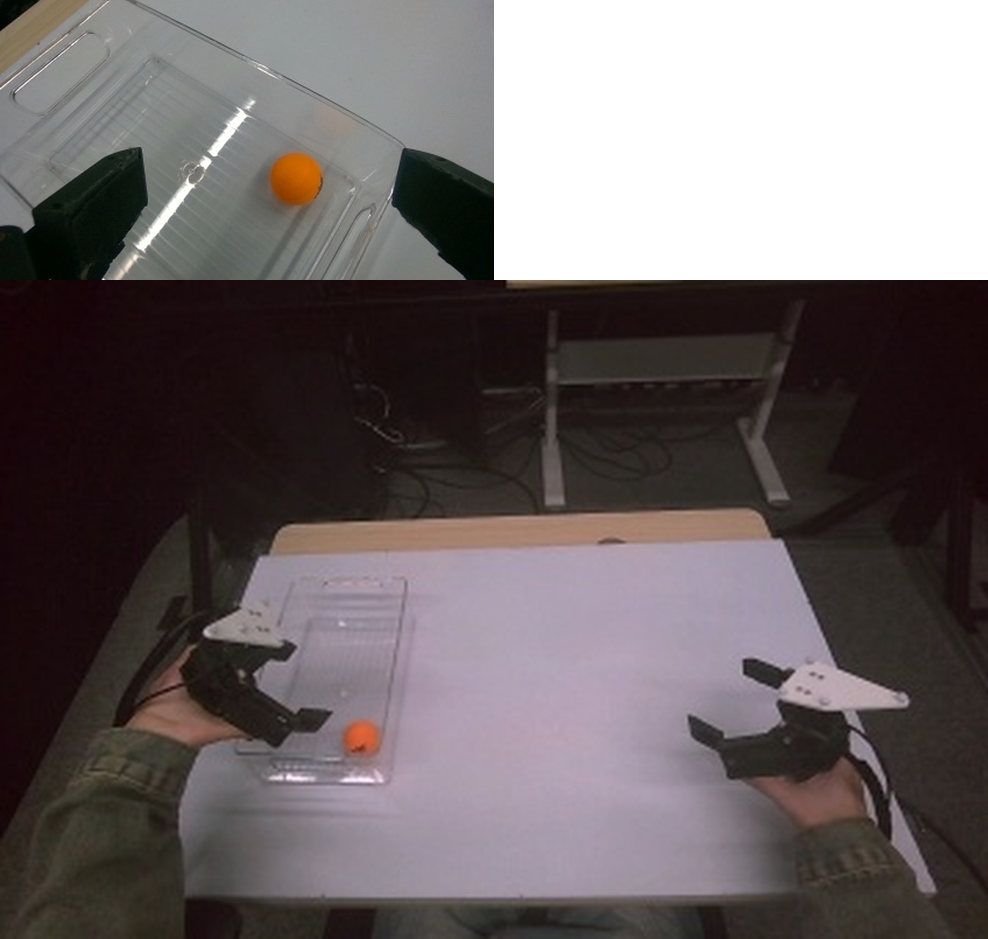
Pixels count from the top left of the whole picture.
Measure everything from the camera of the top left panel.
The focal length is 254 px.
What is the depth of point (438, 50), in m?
0.265
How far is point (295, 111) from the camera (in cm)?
25.0
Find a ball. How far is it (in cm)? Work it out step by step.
Location: (297, 177)
Opposite edges: (296, 152), (296, 205)
Apparent size = 205 − 152 = 53 px
Real size ≈ 4.0 cm
Distance from the camera = focal length × real size / apparent size = 254 × 4.0 / 53 = 19.2 cm
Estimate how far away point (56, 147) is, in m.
0.252
